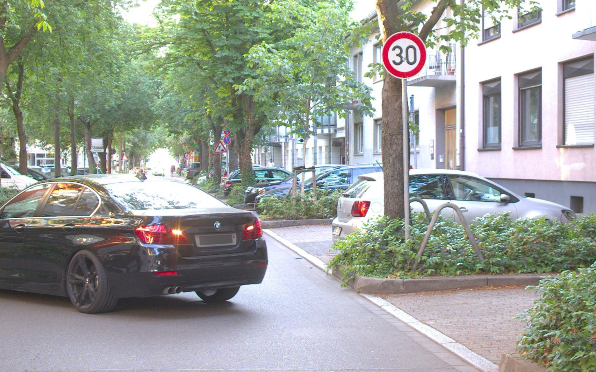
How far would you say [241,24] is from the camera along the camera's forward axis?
1545 inches

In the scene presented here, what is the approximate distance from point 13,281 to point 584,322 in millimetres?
7682

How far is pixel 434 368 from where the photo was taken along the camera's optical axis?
8.51 meters

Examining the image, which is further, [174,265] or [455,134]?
[455,134]

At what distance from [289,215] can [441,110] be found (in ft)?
35.5

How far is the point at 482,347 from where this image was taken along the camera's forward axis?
938cm

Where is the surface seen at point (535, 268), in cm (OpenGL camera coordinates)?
(298, -103, -1373)

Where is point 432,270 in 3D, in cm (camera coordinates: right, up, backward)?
(166, -104, -1350)

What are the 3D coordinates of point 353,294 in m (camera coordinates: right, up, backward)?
(0.68, -1.33, -13.52)

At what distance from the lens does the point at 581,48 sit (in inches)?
948

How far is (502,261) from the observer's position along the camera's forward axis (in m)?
13.6

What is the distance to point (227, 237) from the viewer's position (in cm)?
1110

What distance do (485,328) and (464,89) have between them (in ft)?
80.4

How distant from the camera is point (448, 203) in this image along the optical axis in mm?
16593

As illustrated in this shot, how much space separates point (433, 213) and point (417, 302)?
4120mm

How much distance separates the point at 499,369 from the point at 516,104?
21008mm

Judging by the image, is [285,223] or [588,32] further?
[285,223]

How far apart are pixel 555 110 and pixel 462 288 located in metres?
13.7

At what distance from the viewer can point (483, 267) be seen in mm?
13582

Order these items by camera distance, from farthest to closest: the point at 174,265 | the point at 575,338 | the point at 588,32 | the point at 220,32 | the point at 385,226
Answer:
the point at 220,32
the point at 588,32
the point at 385,226
the point at 174,265
the point at 575,338

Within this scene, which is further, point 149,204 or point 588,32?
point 588,32

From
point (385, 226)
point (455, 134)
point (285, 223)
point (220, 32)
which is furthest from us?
point (220, 32)

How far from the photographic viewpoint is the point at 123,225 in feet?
35.7
